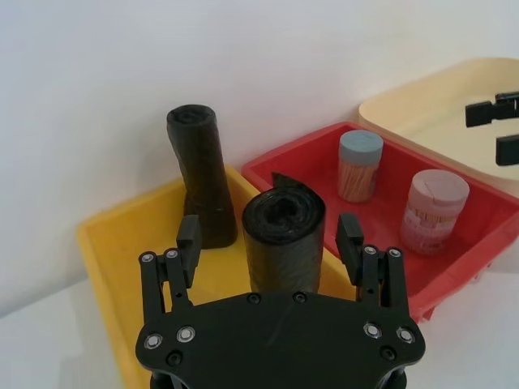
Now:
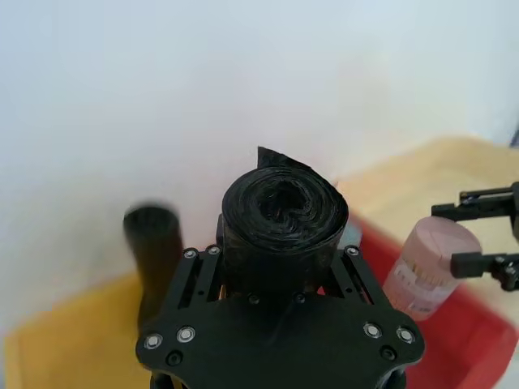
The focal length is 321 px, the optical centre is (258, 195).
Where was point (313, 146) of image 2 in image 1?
[336, 62]
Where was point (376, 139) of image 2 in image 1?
[401, 57]
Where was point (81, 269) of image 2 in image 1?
[133, 173]
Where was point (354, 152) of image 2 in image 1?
[379, 71]
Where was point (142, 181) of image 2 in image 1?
[179, 89]
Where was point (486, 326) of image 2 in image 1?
[505, 208]
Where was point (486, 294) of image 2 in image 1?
[506, 181]
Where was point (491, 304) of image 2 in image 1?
[511, 188]
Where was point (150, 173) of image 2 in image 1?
[186, 81]
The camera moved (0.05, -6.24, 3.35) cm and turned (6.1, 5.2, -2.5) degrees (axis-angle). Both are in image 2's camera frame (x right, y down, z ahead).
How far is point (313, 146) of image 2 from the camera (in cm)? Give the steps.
Same point in image 1: (336, 62)
Lens distortion: small
Corrected for the turn = (336, 62) rotated by (-6.1, -5.2, 2.5) degrees = (308, 105)
Shift in y = 105 - 146 = -41 px
Pixels from centre = 105 - 195 = -90 px
Depth = (focal length · move down - pixels from centre · move ahead) / shift = (321 · (-6.24) - (-90) · 3.35) / (-41) = (-2003.04 - (-301.5)) / (-41) = -1701.54 / (-41) = 41.5 cm
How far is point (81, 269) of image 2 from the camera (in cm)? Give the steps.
Same point in image 1: (133, 173)
Lens distortion: small
Corrected for the turn = (133, 173) rotated by (-6.1, -5.2, 2.5) degrees = (99, 201)
Shift in y = 201 - 269 = -68 px
Pixels from centre = 201 - 195 = 6 px
Depth = (focal length · move down - pixels from centre · move ahead) / shift = (321 · (-6.24) - 6 · 3.35) / (-68) = (-2003.04 - 20.1) / (-68) = -2023.14 / (-68) = 29.8 cm
